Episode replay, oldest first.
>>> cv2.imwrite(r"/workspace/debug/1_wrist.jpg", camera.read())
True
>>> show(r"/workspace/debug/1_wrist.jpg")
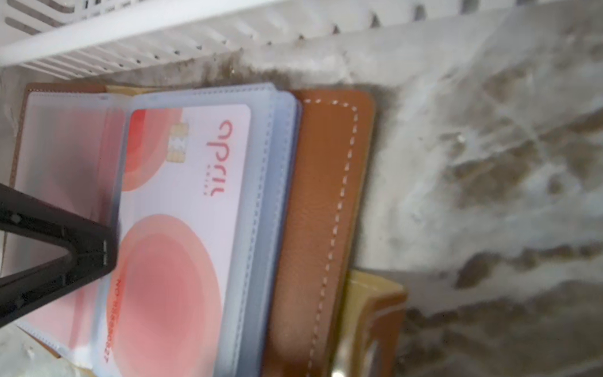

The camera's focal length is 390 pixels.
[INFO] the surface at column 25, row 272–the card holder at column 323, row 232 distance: 3.8 inches.
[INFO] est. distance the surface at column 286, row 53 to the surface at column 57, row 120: 3.9 inches.
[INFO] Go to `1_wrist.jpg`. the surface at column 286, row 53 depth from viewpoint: 4.6 inches.
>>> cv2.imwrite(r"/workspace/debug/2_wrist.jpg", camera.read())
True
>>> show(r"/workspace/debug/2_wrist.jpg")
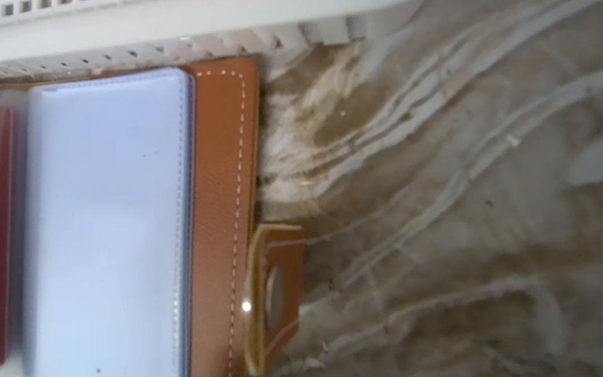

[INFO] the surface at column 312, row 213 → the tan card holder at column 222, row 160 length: 1.1 inches.
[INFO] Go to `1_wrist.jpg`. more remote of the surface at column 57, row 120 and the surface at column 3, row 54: The surface at column 57, row 120.
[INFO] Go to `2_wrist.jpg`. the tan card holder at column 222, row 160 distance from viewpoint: 4.0 inches.
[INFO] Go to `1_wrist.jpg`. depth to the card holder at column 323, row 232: 3.9 inches.
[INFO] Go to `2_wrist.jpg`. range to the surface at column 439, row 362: 3.8 inches.
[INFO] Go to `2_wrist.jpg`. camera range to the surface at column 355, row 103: 4.0 inches.
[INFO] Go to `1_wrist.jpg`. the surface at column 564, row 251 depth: 3.5 inches.
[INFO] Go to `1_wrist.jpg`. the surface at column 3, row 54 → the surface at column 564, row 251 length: 6.1 inches.
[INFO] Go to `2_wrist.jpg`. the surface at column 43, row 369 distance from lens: 4.3 inches.
